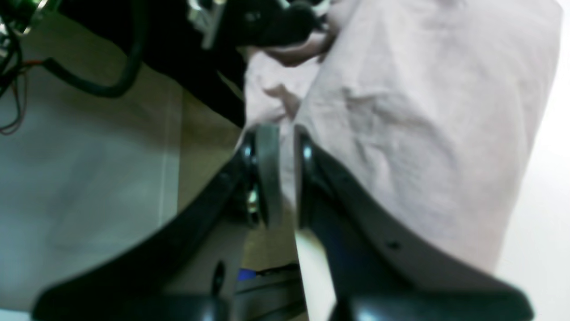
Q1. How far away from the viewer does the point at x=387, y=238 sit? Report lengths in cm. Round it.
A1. I'd say 6 centimetres.

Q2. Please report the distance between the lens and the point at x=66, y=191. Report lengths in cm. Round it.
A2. Maybe 94 centimetres.

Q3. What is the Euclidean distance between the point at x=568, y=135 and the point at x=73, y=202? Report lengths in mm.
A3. Approximately 1291 millimetres.

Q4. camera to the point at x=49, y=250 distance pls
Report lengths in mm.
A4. About 850 millimetres.

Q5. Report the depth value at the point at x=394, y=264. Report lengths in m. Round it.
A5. Maybe 0.05 metres.

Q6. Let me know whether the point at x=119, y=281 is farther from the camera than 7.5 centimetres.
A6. no

